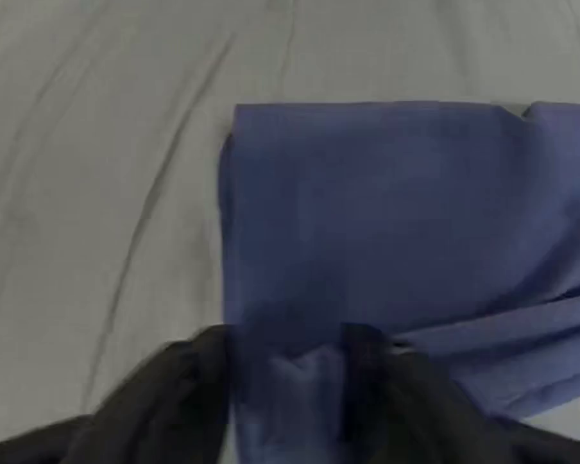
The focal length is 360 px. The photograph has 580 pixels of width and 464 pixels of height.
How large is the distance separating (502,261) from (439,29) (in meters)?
0.131

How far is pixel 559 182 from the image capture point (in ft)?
0.552

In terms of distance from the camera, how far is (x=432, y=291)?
16.2 cm

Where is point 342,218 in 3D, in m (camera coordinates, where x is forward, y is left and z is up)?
(0.158, -0.023, 0.006)

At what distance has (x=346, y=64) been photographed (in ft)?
0.525

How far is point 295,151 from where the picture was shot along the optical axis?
0.157 meters

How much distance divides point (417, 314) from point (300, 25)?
15.1 cm

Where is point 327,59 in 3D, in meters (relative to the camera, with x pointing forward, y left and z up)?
(0.159, -0.018, 0.081)

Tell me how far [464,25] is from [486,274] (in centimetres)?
14.3

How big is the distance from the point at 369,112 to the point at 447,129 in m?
0.043

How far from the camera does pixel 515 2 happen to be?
19.3 centimetres

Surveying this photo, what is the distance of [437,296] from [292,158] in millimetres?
93

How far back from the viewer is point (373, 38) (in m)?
0.165

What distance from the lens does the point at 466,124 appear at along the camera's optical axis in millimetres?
167

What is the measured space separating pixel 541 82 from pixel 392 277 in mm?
152

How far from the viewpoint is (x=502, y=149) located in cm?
16.8

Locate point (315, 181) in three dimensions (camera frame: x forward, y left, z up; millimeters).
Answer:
(158, -11, 22)

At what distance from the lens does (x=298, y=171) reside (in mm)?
157
